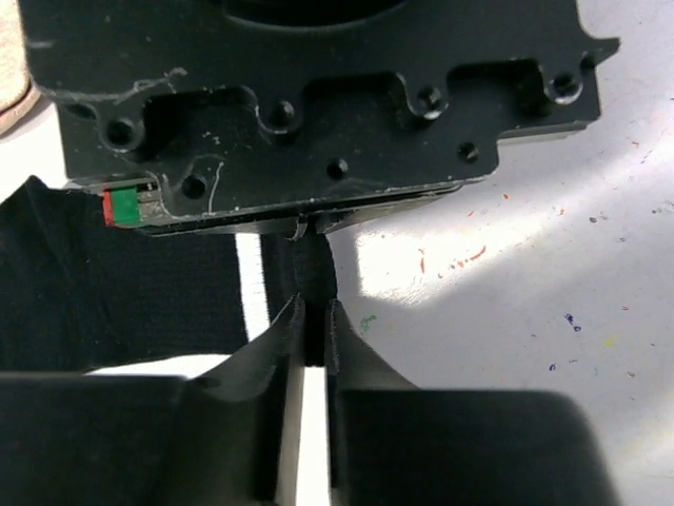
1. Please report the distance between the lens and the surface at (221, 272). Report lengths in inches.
about 6.6 inches
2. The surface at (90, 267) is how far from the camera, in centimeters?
about 18.4 centimeters
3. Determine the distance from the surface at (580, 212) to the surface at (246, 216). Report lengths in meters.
about 0.112 meters
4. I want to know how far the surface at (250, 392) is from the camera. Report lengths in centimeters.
about 6.1 centimeters
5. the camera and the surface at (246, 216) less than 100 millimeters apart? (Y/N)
Y
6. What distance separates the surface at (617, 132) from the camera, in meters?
about 0.127 meters
